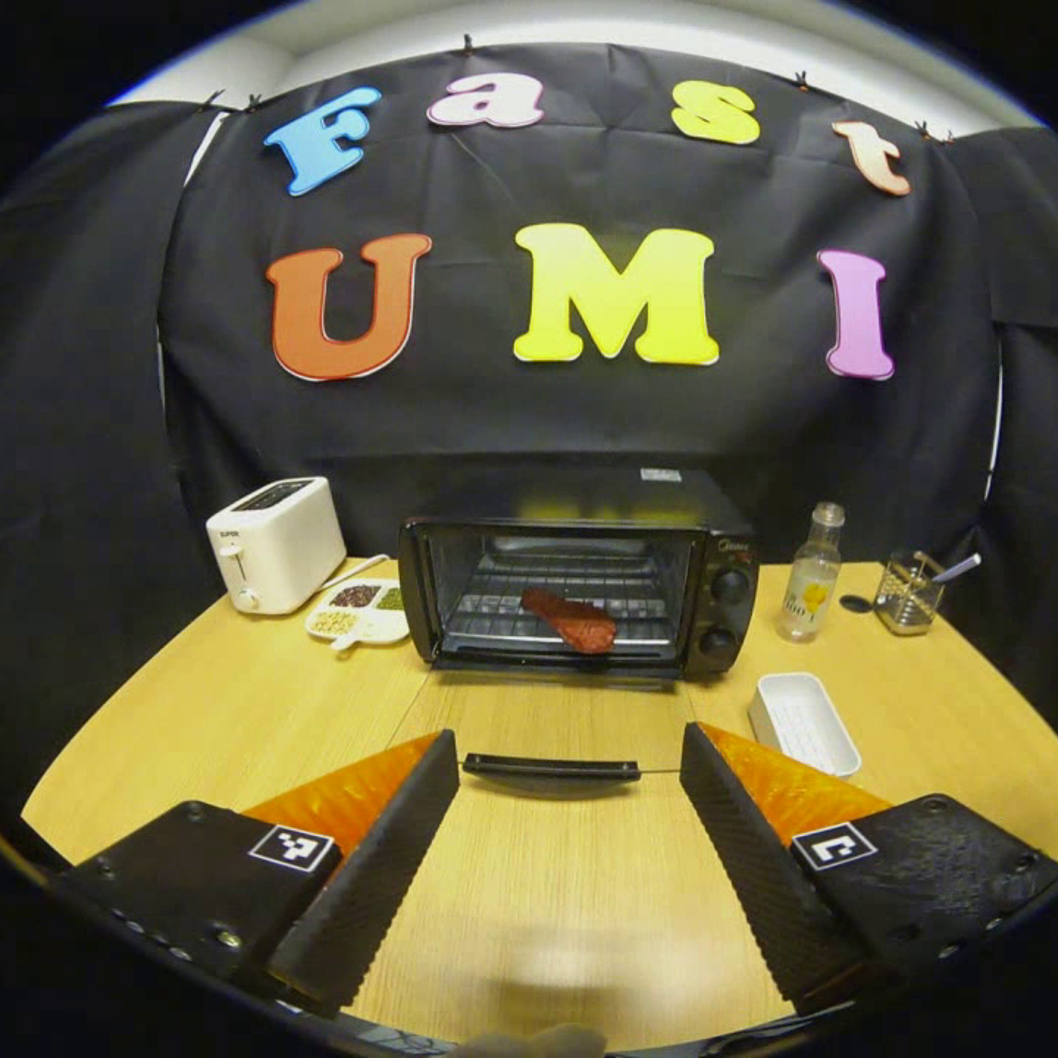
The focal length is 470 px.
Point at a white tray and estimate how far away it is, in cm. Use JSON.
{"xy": [792, 710], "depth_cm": 40.1}
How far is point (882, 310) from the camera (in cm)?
63.1
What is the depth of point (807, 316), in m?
0.66
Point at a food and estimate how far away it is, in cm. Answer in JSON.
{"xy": [584, 622], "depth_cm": 46.3}
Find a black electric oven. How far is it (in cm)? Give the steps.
Location: (622, 538)
Edge pixels: (400, 568), (755, 574)
Apparent size = √((755 - 400)² + (574 - 568)²) = 355 px
Physical size ≈ 32.7 cm
Depth = focal length · physical size / apparent size = 470 · 32.7 / 355 = 43.3 cm
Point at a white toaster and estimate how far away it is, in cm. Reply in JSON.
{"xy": [276, 541], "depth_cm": 51.4}
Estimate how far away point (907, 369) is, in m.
0.67
